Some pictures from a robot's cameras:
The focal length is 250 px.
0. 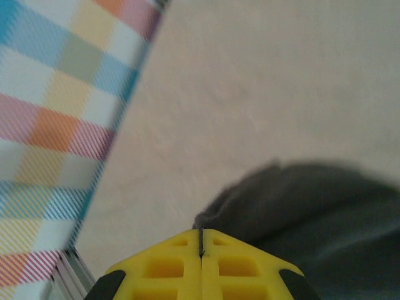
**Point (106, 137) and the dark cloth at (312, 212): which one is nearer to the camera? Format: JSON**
{"answer": "dark cloth at (312, 212)"}

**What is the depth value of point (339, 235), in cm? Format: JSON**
{"answer_cm": 23.9}

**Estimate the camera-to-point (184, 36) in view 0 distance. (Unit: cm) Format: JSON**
{"answer_cm": 53.1}

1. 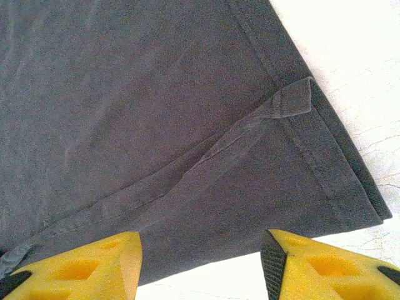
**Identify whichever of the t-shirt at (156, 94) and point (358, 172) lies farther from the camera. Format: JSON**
{"answer": "t-shirt at (156, 94)"}

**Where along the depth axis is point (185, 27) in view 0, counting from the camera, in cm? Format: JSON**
{"answer_cm": 53.5}

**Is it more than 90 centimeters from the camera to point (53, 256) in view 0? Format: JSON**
{"answer": false}

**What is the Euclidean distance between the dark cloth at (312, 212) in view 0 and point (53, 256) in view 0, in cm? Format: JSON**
{"answer_cm": 66.9}

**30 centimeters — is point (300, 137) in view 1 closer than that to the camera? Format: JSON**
{"answer": true}

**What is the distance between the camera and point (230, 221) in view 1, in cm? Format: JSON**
{"answer_cm": 19.9}

